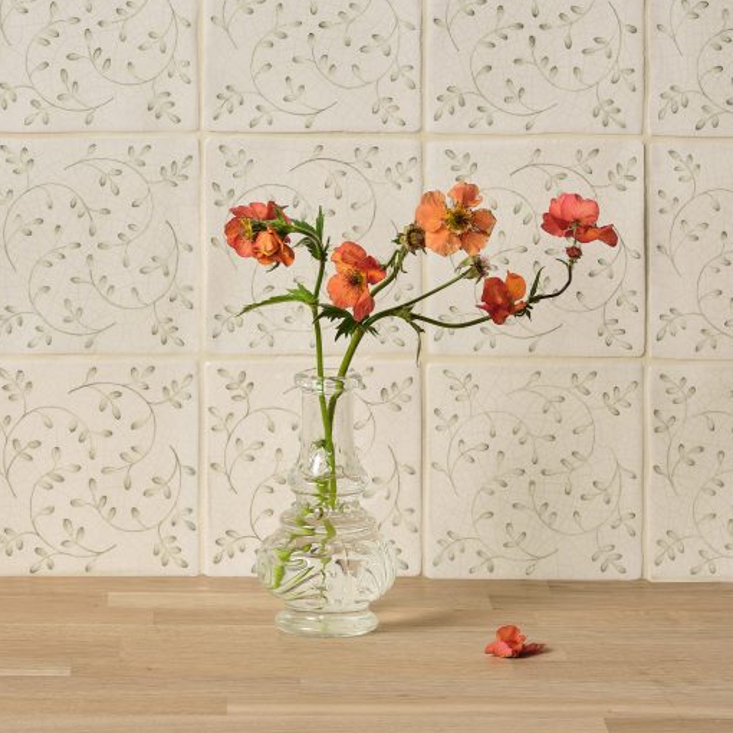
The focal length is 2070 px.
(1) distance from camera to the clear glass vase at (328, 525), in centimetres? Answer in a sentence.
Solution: The estimated depth of the clear glass vase at (328, 525) from the camera is 115.2 cm.
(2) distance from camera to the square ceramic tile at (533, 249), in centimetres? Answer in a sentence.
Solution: From the lens, the square ceramic tile at (533, 249) is about 123.8 cm away.
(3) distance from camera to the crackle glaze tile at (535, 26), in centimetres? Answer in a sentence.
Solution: The z-distance from the camera to the crackle glaze tile at (535, 26) is 123.6 cm.
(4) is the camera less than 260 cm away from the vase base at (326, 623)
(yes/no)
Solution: yes
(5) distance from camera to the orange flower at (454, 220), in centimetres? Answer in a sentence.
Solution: From where the picture was taken, the orange flower at (454, 220) is about 113.0 cm away.
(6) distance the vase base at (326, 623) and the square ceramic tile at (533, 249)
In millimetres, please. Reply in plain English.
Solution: Straight-line distance, the vase base at (326, 623) to the square ceramic tile at (533, 249): 260 mm.
